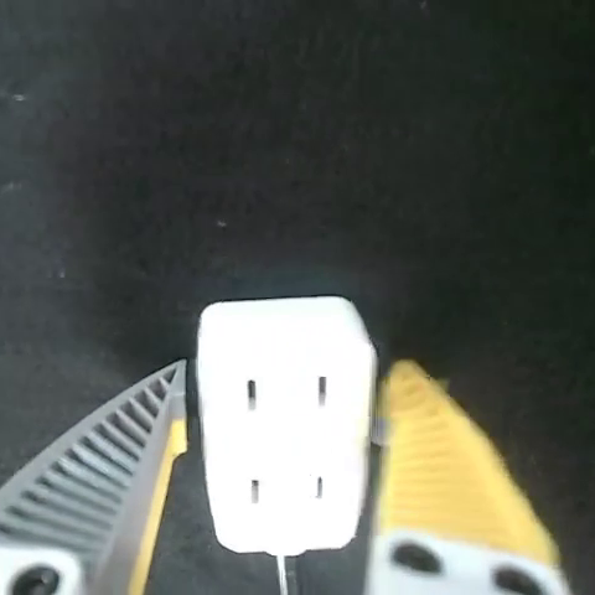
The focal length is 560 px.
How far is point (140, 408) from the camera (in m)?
0.102
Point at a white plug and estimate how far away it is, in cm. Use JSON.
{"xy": [285, 366], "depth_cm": 9.1}
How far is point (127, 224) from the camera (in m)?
0.100
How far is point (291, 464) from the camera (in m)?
0.099
